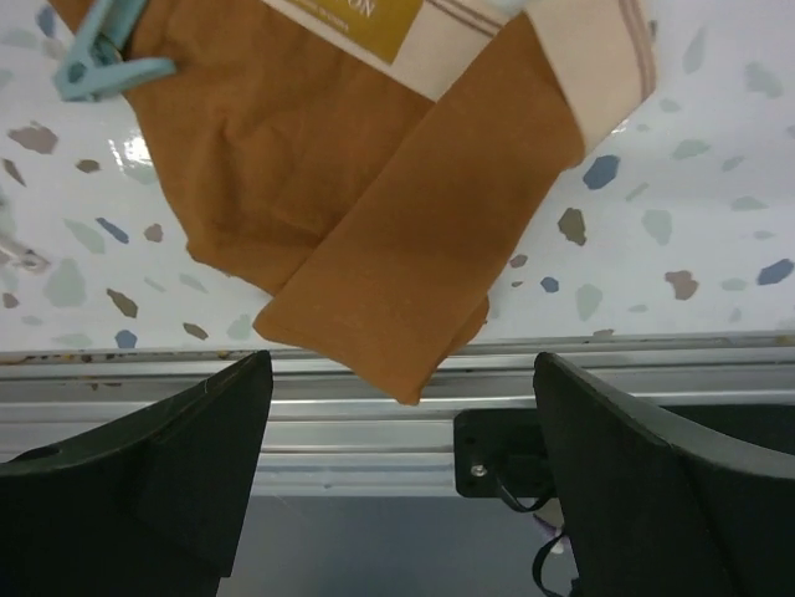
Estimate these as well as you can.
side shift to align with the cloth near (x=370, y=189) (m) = left: 0.012
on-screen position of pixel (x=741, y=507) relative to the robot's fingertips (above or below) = below
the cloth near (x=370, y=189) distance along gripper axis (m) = 0.064
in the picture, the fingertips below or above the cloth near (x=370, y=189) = below
